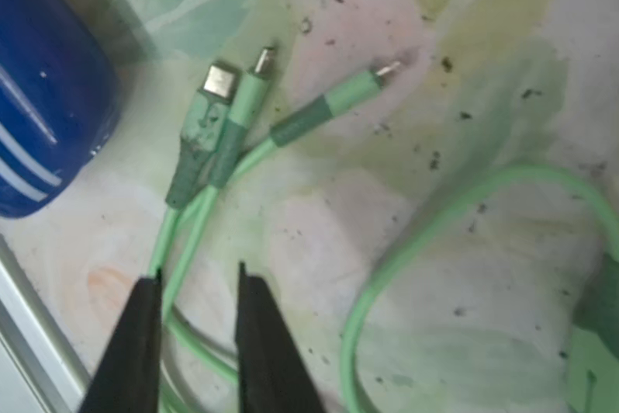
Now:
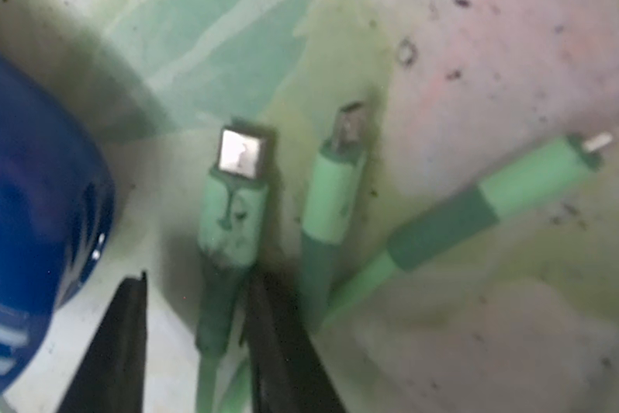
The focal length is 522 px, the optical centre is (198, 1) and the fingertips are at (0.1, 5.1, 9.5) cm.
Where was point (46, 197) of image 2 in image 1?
[82, 91]
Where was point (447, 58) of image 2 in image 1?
[327, 32]
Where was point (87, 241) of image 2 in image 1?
[102, 124]
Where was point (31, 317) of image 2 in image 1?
[65, 168]
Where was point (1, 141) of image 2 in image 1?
[59, 52]
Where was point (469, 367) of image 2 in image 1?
[321, 221]
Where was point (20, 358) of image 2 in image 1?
[51, 193]
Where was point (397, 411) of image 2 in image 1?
[276, 247]
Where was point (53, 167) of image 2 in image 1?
[86, 73]
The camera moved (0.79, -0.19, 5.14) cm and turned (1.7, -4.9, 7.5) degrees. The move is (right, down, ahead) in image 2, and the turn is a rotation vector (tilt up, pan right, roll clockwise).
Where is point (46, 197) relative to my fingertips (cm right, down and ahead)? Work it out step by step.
Same point in image 1: (82, 91)
Lens distortion: small
With the camera's turn undone = (82, 91) rotated by (-1.7, 4.9, -7.5) degrees = (141, 117)
Disparity in x = 141 − 46 = 95 px
Pixels from centre = 141 − 198 = -57 px
Depth = (focal length × move right − pixels from centre × move ahead) / disparity = (522 × 0.79 − (-57) × 5.14) / 95 = (412.38 − (-292.98)) / 95 = 705.36 / 95 = 7.4 cm
Right of the camera ≈ -2.2 cm
Down from the camera ≈ 2.6 cm
Offset = (right, down, depth) − fingertips = (-2.2, 2.6, 7.4) − (0.1, 5.1, 9.5) = (-2.3, -2.5, -2.1) cm
Would closing now pinch that exact spot? no
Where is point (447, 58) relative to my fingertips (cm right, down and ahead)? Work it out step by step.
Same point in image 1: (327, 32)
Lens distortion: small
With the camera's turn undone = (327, 32) rotated by (-1.7, 4.9, -7.5) degrees = (380, 28)
Disparity in x = 380 − 447 = -67 px
Pixels from centre = 380 − 198 = 182 px
Depth = (focal length × move right − pixels from centre × move ahead) / disparity = (522 × 0.79 − 182 × 5.14) / (-67) = (412.38 − 935.48) / (-67) = -523.1 / (-67) = 7.8 cm
Right of the camera = (x − centre x) × depth / focal length = (447 − 198) × 7.8 / 522 = 3.7 cm
Down from the camera = (y − centre y) × depth / focal length = (58 − 1) × 7.8 / 522 = 0.9 cm
Offset = (right, down, depth) − fingertips = (3.7, 0.9, 7.8) − (0.1, 5.1, 9.5) = (3.6, -4.2, -1.7) cm
Would closing now pinch that exact spot? no
